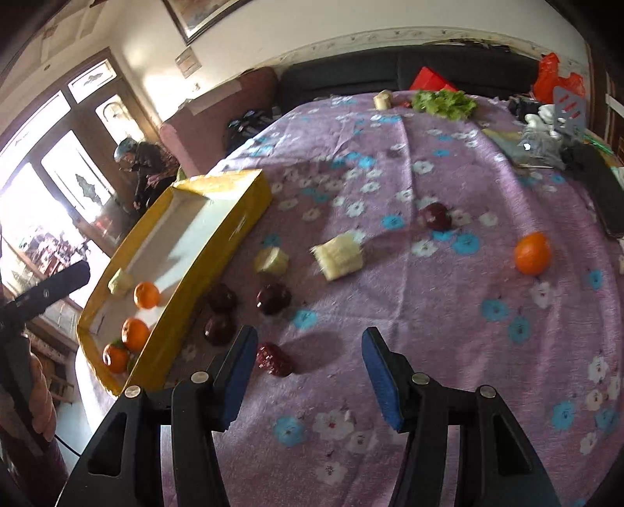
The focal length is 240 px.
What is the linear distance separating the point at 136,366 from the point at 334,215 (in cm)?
24.2

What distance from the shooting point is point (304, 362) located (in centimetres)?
16.3

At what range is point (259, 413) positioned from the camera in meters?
0.147

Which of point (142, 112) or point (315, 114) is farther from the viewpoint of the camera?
point (142, 112)

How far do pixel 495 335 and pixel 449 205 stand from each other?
0.433 ft

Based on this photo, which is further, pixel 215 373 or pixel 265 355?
pixel 265 355

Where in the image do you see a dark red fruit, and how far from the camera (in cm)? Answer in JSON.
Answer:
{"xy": [274, 360], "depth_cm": 15.5}

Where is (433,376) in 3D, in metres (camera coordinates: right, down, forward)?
(0.079, 0.068, 0.126)

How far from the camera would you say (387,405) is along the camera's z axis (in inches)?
2.83

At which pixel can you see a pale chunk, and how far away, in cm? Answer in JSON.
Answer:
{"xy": [339, 256], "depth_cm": 18.0}

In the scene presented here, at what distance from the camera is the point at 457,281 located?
0.157 meters

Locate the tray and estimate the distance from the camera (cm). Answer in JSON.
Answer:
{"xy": [218, 250], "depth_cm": 23.3}

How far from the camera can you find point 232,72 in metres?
1.470

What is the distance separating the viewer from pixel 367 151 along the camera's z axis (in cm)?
30.0

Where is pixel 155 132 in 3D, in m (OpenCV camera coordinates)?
(-2.028, -1.807, 2.306)

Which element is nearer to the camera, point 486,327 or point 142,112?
point 486,327

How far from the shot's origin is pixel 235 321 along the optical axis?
205 mm

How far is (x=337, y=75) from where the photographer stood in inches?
41.98

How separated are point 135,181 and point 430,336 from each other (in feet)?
10.913

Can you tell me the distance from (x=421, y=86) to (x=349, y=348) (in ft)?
3.421
